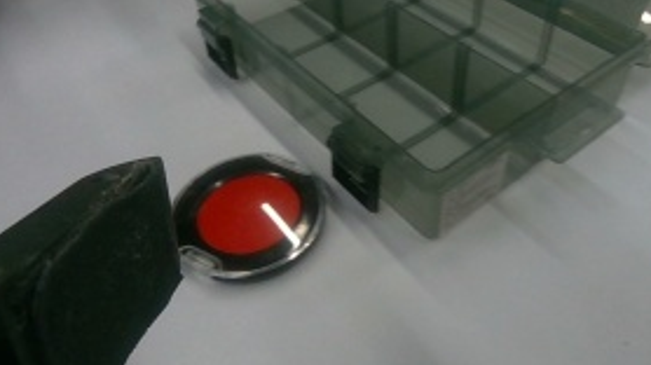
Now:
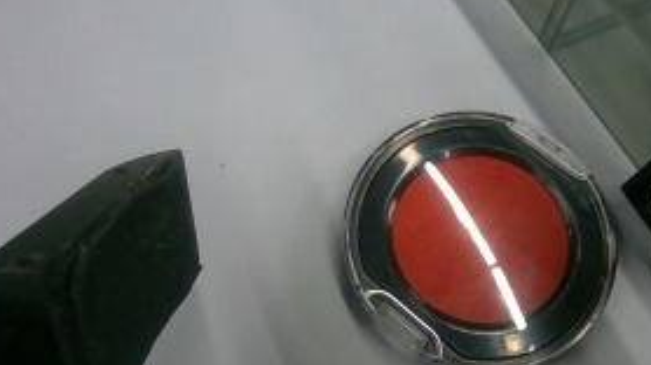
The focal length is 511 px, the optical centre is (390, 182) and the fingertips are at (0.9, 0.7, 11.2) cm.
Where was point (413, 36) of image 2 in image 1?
[218, 129]
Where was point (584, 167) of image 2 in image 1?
[307, 167]
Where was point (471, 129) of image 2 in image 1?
[244, 164]
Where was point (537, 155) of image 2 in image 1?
[279, 168]
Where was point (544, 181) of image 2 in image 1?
[285, 178]
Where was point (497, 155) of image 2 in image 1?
[257, 172]
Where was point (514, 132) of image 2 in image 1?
[267, 160]
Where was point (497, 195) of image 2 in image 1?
[258, 190]
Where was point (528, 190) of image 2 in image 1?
[276, 185]
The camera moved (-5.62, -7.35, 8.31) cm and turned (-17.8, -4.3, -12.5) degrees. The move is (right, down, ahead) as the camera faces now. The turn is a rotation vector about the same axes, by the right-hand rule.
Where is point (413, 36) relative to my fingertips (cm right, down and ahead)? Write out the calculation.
Match in image 1: (218, 129)
Lens distortion: small
Corrected for the turn = (218, 129) rotated by (17.8, 4.3, 12.5) degrees = (280, -74)
Disparity in x = 280 − 413 = -133 px
Pixels from centre = 280 − 390 = -110 px
Depth = (focal length × move right − pixels from centre × move ahead) / disparity = (511 × (-5.62) − (-110) × 8.31) / (-133) = (-2871.82 − (-914.1)) / (-133) = -1957.72 / (-133) = 14.7 cm
Right of the camera = (x − centre x) × depth / focal length = (413 − 390) × 14.7 / 511 = 0.7 cm
Down from the camera = (y − centre y) × depth / focal length = (36 − 182) × 14.7 / 511 = -4.2 cm
From the fingertips = (right, down, depth) − fingertips = (0.7, -4.2, 14.7) − (0.9, 0.7, 11.2) = (-0.2, -4.9, 3.5) cm
If I closed now, would that point be between the fingertips? no
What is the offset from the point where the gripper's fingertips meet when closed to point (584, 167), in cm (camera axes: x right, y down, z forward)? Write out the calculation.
Match in image 1: (307, 167)
Lens distortion: small
Corrected for the turn = (307, 167) rotated by (17.8, 4.3, 12.5) degrees = (365, -12)
Disparity in x = 365 − 584 = -219 px
Pixels from centre = 365 − 390 = -25 px
Depth = (focal length × move right − pixels from centre × move ahead) / disparity = (511 × (-5.62) − (-25) × 8.31) / (-219) = (-2871.82 − (-207.75)) / (-219) = -2664.07 / (-219) = 12.2 cm
Right of the camera = (x − centre x) × depth / focal length = (584 − 390) × 12.2 / 511 = 4.6 cm
Down from the camera = (y − centre y) × depth / focal length = (167 − 182) × 12.2 / 511 = -0.4 cm
From the fingertips = (right, down, depth) − fingertips = (4.6, -0.4, 12.2) − (0.9, 0.7, 11.2) = (3.7, -1.1, 1.0) cm
If I closed now, would that point be between the fingertips? maybe
